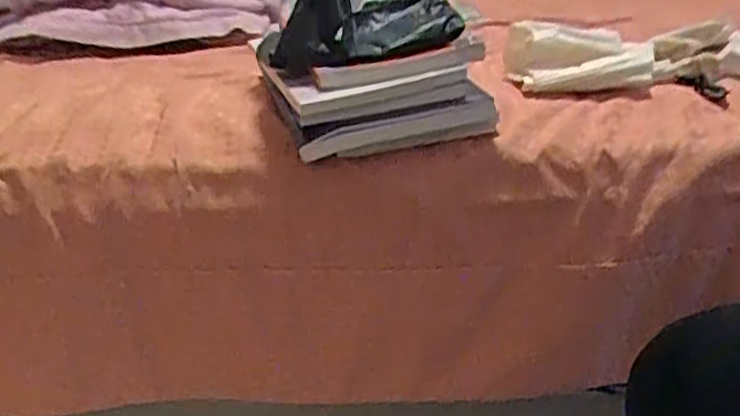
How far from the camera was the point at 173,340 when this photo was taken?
68.1 centimetres

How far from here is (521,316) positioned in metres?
0.623

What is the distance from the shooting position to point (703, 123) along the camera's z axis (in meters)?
0.615

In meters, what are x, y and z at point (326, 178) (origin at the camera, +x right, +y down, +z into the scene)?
(-0.037, -0.025, 0.591)

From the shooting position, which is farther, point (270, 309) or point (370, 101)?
point (270, 309)

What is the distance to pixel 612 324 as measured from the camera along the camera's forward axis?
2.014 ft

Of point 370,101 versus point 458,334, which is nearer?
point 370,101

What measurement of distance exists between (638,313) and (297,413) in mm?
337

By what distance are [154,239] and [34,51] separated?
0.631 meters

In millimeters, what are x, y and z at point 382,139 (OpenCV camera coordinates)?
(11, -57, 589)

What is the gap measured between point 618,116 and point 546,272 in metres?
0.155

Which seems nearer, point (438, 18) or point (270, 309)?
point (438, 18)

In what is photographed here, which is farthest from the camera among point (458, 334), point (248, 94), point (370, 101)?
point (248, 94)

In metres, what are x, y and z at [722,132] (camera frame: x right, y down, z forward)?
(0.307, -0.066, 0.608)

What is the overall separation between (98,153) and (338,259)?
236mm

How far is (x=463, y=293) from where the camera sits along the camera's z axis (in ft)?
2.057

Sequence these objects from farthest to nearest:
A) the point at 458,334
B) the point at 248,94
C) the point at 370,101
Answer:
the point at 248,94
the point at 458,334
the point at 370,101

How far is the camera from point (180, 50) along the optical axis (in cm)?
102.3

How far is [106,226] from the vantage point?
612mm

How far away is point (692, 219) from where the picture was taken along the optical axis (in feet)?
1.933

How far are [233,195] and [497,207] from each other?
0.231 metres

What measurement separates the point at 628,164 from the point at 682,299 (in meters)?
0.129

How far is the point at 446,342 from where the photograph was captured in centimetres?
65.2
